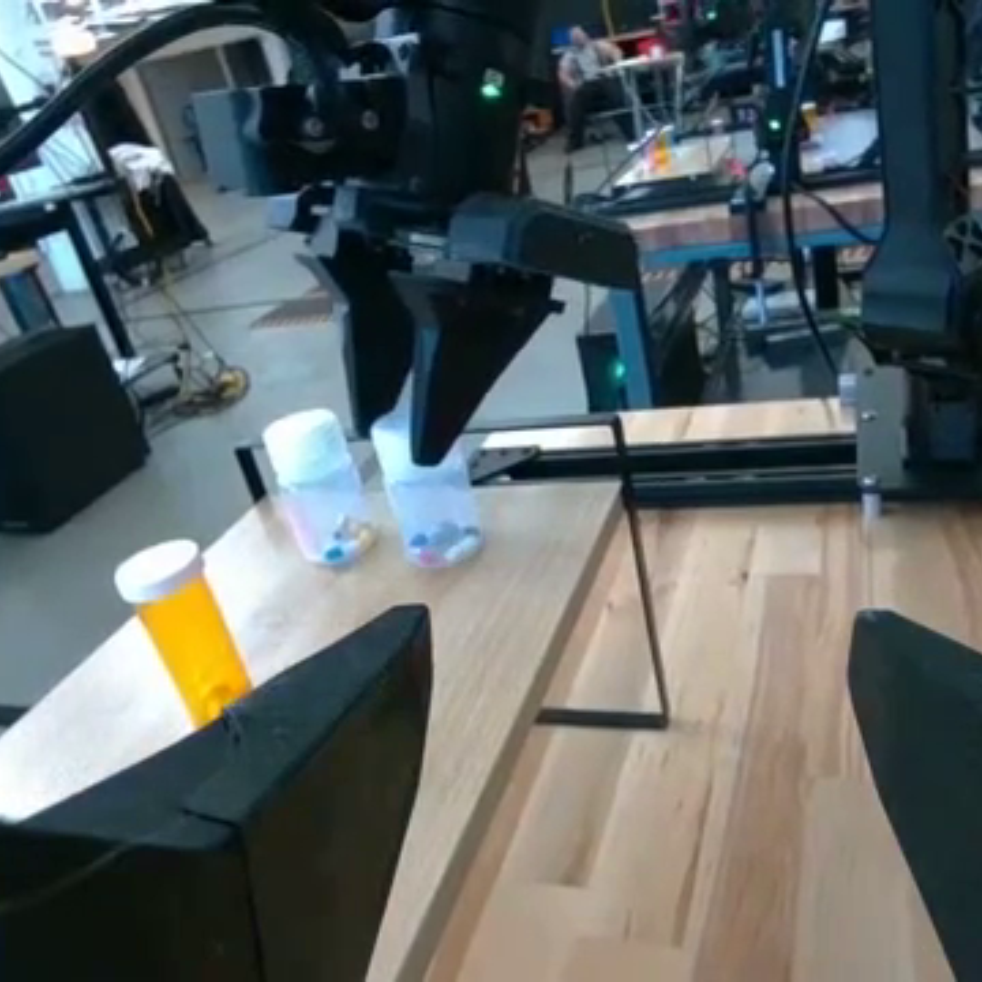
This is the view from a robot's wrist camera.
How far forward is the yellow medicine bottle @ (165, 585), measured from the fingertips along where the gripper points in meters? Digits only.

0.153

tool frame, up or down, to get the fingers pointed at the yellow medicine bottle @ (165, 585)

down

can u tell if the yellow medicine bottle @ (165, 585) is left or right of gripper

left

